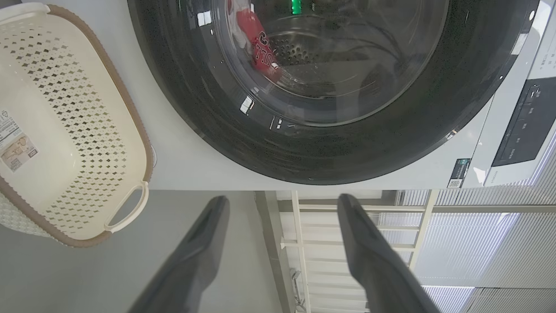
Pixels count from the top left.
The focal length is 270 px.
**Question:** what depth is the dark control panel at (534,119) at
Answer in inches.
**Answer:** Estimated at 15.0 inches.

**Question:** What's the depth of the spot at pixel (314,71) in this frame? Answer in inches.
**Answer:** Looks like 17.4 inches.

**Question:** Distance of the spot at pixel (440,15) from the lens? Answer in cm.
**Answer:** Its depth is about 32.3 centimetres.

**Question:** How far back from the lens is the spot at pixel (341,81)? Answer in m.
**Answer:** Estimated at 0.420 metres.

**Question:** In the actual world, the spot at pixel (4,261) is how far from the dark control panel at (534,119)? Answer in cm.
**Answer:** My estimate is 78.9 centimetres.

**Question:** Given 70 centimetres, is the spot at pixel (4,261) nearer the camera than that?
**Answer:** Yes

